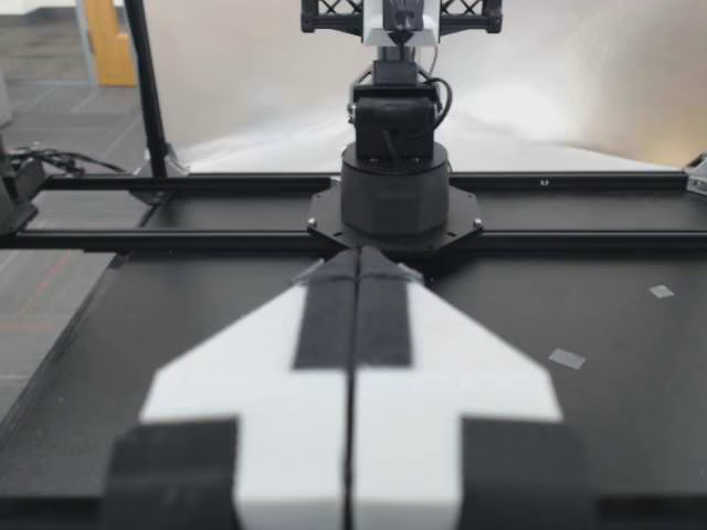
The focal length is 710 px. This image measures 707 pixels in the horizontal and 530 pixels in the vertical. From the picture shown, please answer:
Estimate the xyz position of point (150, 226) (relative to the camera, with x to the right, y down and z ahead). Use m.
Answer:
(-0.251, -0.060, 0.885)

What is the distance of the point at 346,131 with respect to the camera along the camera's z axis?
1.033 metres

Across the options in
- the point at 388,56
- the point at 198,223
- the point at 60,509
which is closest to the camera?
the point at 60,509

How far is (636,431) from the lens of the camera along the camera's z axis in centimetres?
54.2

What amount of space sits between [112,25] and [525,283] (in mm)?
3748

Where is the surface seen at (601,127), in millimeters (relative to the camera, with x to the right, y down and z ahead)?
(360, -211, 1008)

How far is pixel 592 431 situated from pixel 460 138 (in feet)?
1.959

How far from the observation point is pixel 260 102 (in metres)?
0.995

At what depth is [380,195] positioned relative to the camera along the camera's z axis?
0.754 metres

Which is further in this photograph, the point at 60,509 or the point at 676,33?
the point at 676,33

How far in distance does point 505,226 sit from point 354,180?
0.206 metres

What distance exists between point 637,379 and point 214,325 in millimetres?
387

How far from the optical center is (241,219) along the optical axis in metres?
0.895

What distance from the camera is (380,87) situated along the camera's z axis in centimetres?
70.9

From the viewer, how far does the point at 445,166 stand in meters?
0.764

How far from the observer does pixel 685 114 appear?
3.215ft

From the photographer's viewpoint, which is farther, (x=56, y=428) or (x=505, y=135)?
(x=505, y=135)

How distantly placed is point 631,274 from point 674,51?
38.0cm

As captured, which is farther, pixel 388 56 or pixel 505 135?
pixel 505 135

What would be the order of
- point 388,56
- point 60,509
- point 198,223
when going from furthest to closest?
point 198,223, point 388,56, point 60,509

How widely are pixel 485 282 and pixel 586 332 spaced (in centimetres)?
12.4

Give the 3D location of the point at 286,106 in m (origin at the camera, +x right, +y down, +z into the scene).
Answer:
(-0.090, -0.240, 1.001)

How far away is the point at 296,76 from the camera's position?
980 millimetres
